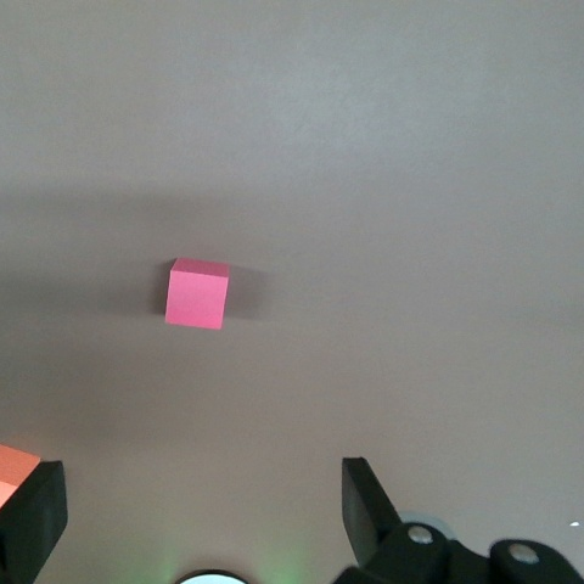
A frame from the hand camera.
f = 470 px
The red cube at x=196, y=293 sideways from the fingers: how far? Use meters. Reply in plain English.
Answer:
Estimate: 0.028 m left.
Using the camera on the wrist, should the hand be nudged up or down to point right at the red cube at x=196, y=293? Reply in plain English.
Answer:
Move the hand up.
